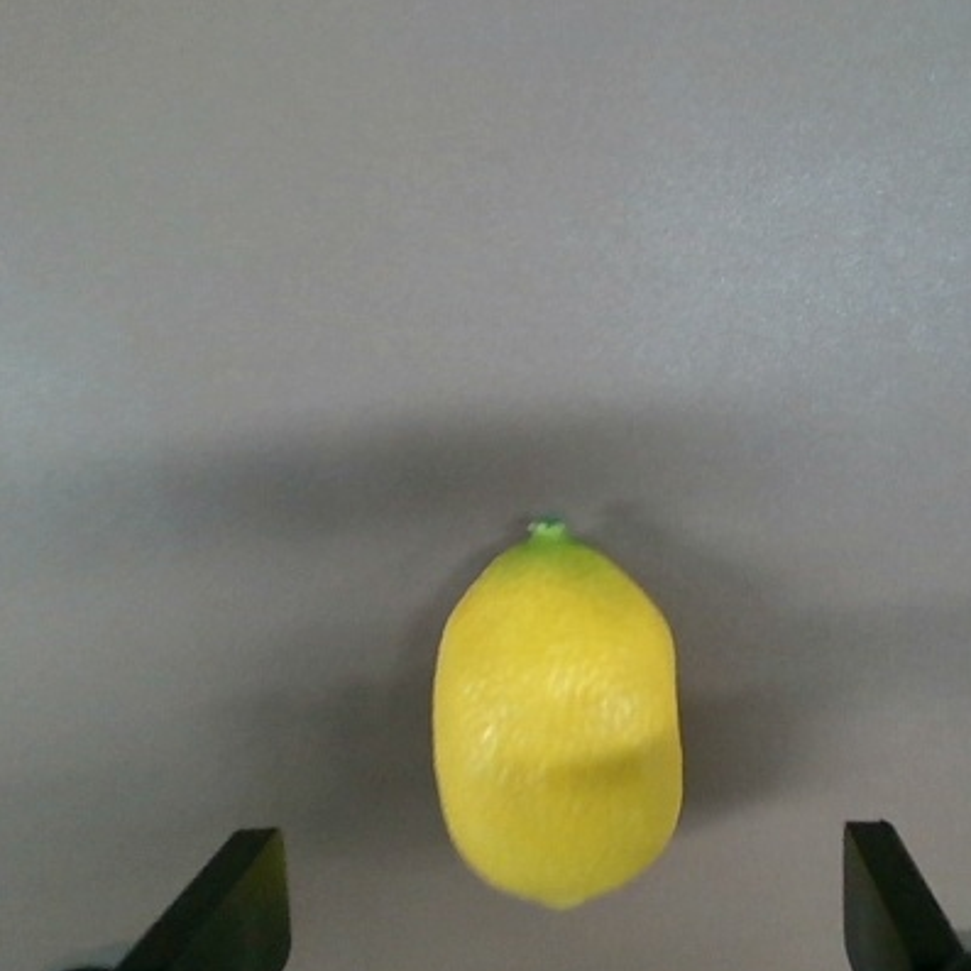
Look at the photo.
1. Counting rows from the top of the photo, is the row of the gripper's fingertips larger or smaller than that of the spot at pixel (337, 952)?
The row number is smaller for the gripper's fingertips.
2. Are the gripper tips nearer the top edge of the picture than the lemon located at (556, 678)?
No.
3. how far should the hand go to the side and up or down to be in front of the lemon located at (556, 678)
Shift it 0.5 cm to the left and 1.5 cm up.
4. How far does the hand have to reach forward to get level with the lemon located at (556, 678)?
4.3 cm more.
